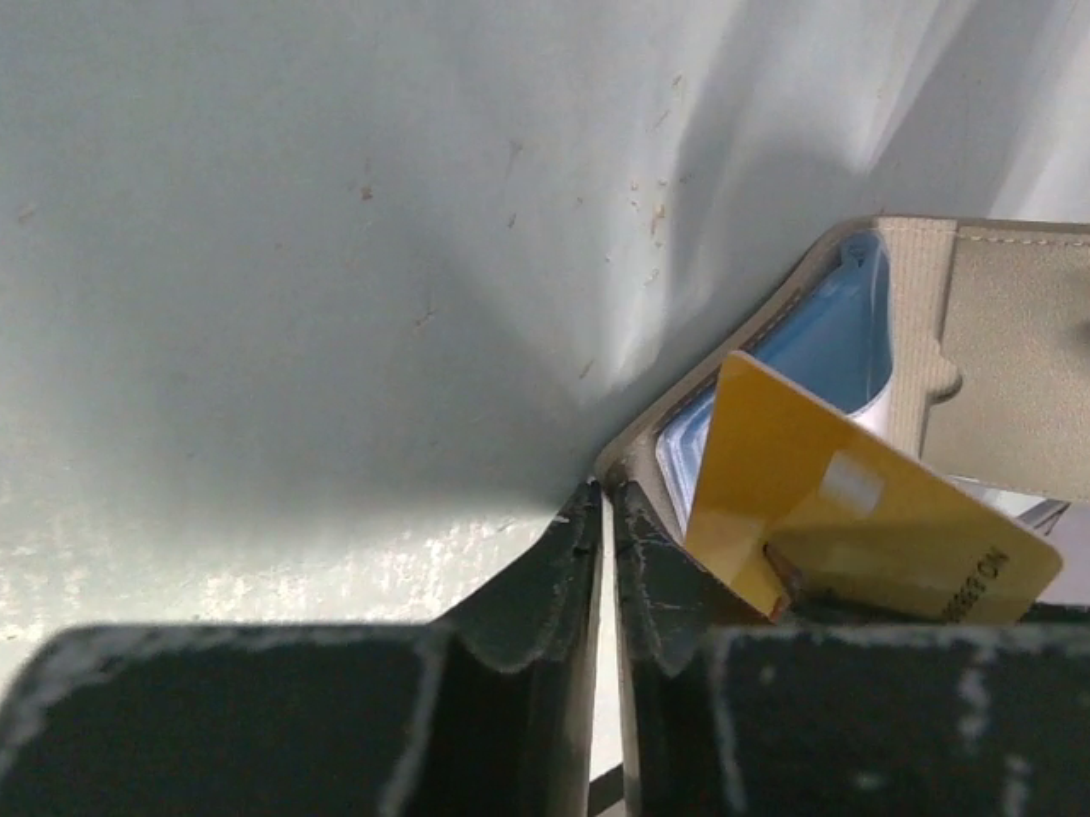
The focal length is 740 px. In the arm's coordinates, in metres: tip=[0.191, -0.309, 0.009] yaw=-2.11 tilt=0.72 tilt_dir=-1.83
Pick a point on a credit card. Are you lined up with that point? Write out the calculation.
Credit card: at (837, 502)
Going straight down, the gripper lands at: (592, 494)
Offset right in the picture: about 0.016 m
Offset up in the picture: about 0.021 m
Picture right, in the arm's axes = (cos(yaw), sin(yaw)) = (cos(-2.11), sin(-2.11)) = (-0.513, -0.858)
Picture up, in the arm's axes = (-sin(yaw), cos(yaw)) = (0.858, -0.513)
Move = offset right * picture right + offset up * picture up = 0.016 * (-0.513, -0.858) + 0.021 * (0.858, -0.513) = (0.010, -0.025) m
New position = tip + move = (0.191, -0.309) + (0.010, -0.025) = (0.201, -0.334) m
Distance to move = sqrt(0.010^2 + (-0.025)^2) = 0.027 m
Lined up (within 0.02 m)? 0.027 >= 0.02, so no
